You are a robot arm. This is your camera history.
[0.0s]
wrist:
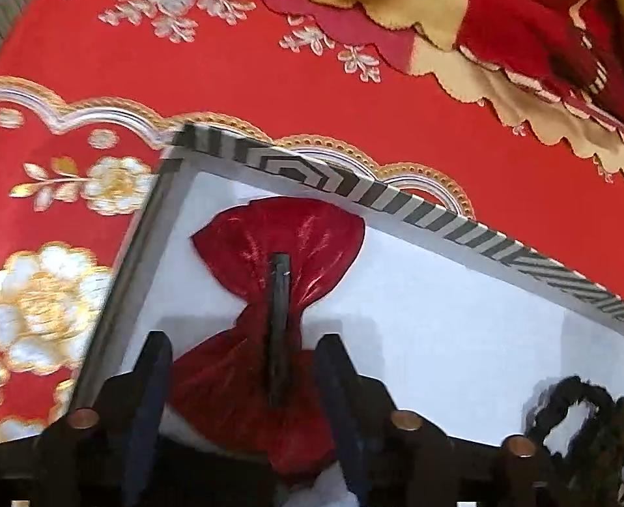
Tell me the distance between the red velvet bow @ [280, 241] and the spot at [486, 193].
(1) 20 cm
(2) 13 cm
(2) 13 cm
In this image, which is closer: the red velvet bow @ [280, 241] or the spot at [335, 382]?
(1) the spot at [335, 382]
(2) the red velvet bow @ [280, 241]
(1) the spot at [335, 382]
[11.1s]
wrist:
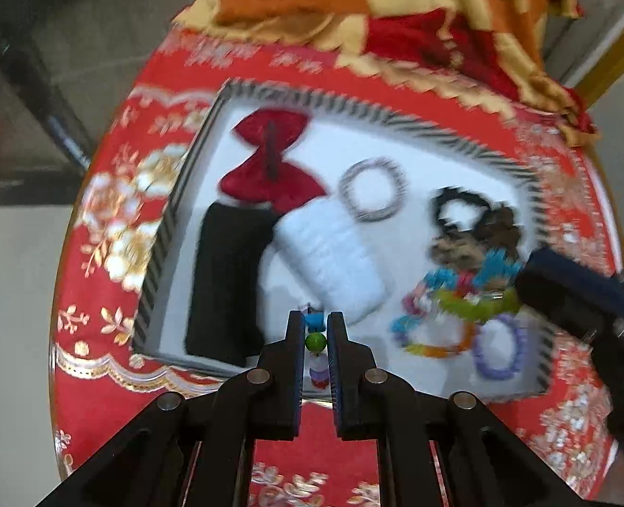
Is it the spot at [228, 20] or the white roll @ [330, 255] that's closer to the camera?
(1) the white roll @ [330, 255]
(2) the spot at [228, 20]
(1) the white roll @ [330, 255]
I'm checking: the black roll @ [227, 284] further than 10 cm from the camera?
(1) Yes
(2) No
(1) Yes
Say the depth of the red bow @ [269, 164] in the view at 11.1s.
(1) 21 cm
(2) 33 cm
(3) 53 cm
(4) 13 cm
(1) 21 cm
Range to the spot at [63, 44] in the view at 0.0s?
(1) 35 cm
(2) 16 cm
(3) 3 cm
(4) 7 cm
(2) 16 cm
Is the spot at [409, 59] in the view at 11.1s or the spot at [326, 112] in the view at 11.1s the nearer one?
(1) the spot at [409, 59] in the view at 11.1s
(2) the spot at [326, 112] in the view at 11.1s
(2) the spot at [326, 112] in the view at 11.1s
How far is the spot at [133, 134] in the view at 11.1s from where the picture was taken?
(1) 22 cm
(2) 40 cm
(1) 22 cm
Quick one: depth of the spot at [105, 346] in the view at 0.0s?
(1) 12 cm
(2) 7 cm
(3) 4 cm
(1) 12 cm
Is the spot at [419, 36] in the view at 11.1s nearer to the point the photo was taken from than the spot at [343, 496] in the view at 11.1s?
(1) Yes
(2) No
(2) No
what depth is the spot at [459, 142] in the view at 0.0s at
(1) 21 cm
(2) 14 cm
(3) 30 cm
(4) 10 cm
(1) 21 cm
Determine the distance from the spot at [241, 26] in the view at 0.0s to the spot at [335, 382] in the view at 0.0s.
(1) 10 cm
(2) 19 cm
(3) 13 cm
(2) 19 cm
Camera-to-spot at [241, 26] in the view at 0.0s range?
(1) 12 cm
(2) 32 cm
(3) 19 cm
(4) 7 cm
(3) 19 cm
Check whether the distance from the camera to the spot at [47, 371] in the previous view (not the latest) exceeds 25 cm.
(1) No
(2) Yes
(1) No
